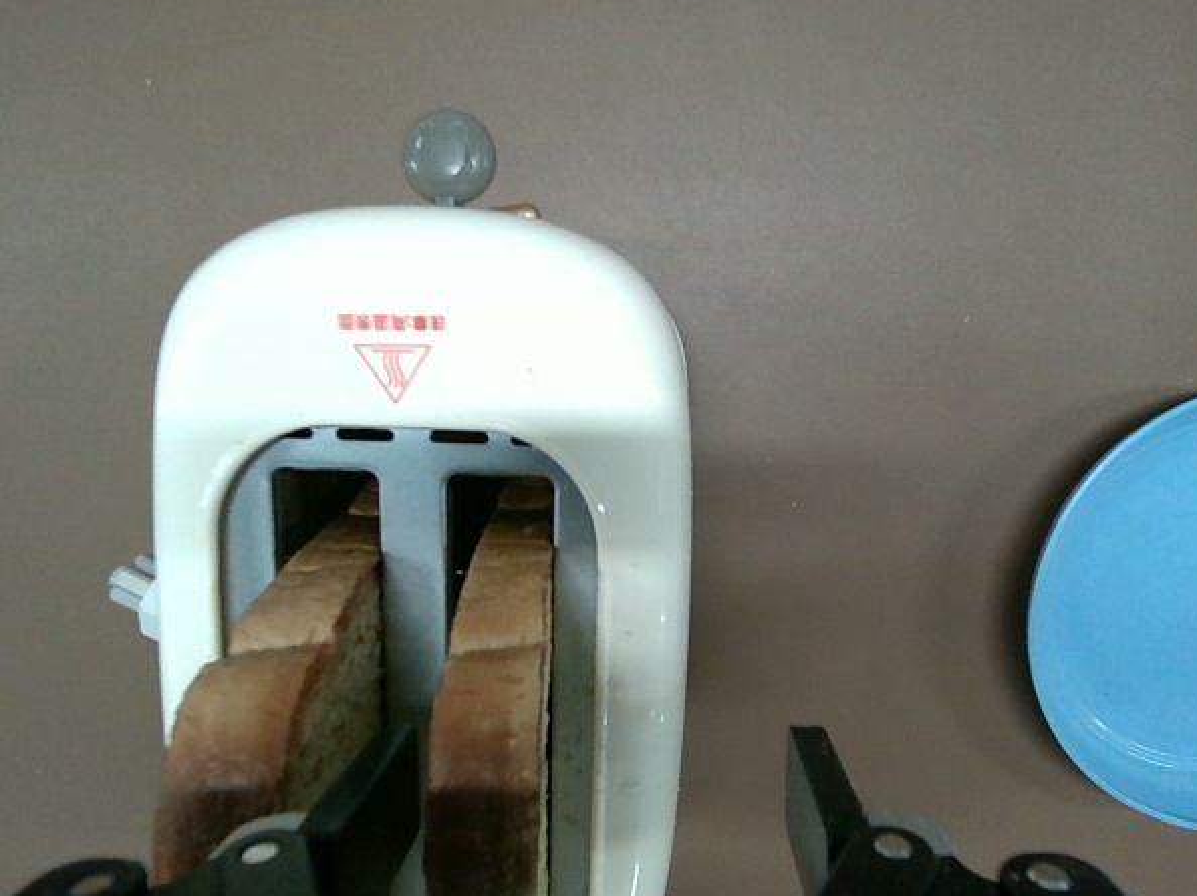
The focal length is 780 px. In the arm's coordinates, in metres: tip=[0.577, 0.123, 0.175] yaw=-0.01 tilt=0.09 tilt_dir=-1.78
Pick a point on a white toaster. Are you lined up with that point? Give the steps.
White toaster: pixel (605, 371)
Where the gripper would land: (610, 703)
Gap right in the picture ≈ 0.000 m
Gap up in the picture ≈ 0.079 m
Picture right, in the arm's axes = (cos(yaw), sin(yaw)) = (cos(-0.01), sin(-0.01)) = (1.000, -0.010)
Picture up, in the arm's axes = (-sin(yaw), cos(yaw)) = (0.010, 1.000)
Move = gap right * picture right + gap up * picture up = 0.000 * (1.000, -0.010) + 0.079 * (0.010, 1.000) = (0.001, 0.079) m
Goal = tip + move = (0.577, 0.123) + (0.001, 0.079) = (0.578, 0.202) m
Length of the move = sqrt(0.001^2 + 0.079^2) = 0.079 m
Lined up (within 0.02 m)? 0.079 >= 0.02, so no
